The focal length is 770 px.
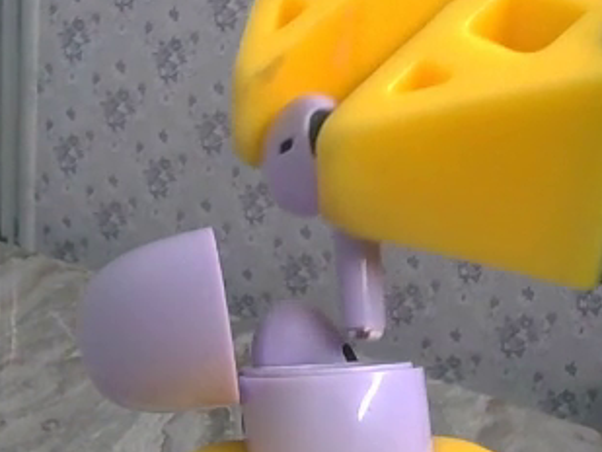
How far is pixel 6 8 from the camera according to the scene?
818 mm

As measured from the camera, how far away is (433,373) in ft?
2.603

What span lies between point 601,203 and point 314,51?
0.134ft

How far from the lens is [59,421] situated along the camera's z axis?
0.587 m

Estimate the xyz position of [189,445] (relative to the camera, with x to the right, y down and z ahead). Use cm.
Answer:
(-8.3, 16.5, 58.2)

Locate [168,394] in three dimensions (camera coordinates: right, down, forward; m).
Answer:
(-0.014, 0.018, 0.084)

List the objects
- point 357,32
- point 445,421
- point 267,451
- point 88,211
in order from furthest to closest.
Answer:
point 88,211, point 445,421, point 357,32, point 267,451

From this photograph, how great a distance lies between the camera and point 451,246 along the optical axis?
9.4cm

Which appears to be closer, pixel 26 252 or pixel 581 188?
pixel 581 188

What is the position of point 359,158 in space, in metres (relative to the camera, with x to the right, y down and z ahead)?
(0.007, -0.008, 0.087)

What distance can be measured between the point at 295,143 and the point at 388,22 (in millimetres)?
25

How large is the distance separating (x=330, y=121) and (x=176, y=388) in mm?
34

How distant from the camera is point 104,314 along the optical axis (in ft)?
0.281

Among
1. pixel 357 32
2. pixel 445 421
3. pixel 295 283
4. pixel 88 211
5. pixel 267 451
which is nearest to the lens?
pixel 267 451

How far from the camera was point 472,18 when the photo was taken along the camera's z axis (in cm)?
8.9

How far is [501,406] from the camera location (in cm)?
68.7

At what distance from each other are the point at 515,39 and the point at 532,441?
61.4cm

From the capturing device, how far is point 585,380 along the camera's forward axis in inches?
29.09

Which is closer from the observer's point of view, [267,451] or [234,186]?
[267,451]

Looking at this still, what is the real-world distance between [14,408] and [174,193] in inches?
12.36

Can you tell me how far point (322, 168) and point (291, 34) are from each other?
0.068 feet

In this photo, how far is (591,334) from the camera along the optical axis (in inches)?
28.48
